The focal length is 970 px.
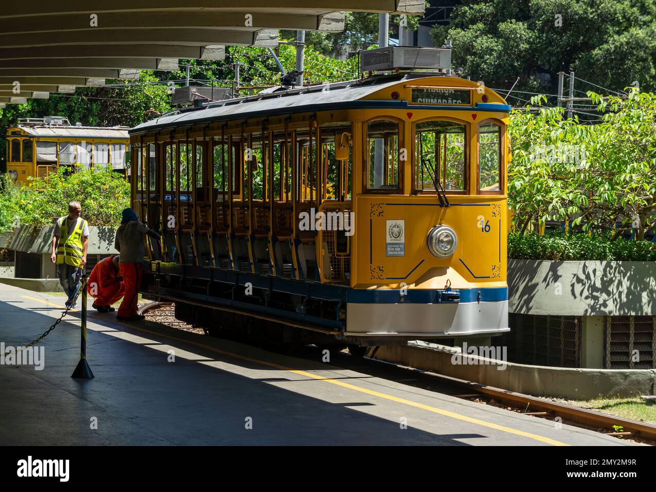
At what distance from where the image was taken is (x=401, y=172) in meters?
12.0

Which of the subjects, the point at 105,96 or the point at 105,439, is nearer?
the point at 105,439

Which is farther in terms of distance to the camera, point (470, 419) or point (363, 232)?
point (363, 232)

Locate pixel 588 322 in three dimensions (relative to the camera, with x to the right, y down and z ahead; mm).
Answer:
(3535, 1045, 13208)

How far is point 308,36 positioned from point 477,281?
40654 mm

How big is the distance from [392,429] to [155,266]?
873 centimetres

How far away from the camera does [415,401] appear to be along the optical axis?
421 inches

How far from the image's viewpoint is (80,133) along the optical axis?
124 ft

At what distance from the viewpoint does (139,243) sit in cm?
1631

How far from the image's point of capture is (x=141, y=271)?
54.5 feet

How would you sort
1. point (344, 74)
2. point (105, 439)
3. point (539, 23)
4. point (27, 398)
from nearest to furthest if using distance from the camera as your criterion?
point (105, 439) < point (27, 398) < point (344, 74) < point (539, 23)

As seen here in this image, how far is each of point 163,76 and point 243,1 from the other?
39021 millimetres

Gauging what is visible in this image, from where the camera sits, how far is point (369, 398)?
35.3 ft

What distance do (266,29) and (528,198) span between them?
4872 millimetres

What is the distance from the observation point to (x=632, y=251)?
44.9 ft

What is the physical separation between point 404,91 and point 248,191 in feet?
10.1

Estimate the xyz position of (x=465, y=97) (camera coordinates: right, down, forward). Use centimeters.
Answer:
(174, -188, 1229)

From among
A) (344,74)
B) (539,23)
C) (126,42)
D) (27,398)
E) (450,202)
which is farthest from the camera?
(539,23)

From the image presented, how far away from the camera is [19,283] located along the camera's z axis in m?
22.9

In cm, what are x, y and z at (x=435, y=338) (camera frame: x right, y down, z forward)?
(130, 113, 1178)

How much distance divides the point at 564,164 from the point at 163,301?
24.9 ft

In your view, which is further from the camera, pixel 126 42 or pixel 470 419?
pixel 126 42
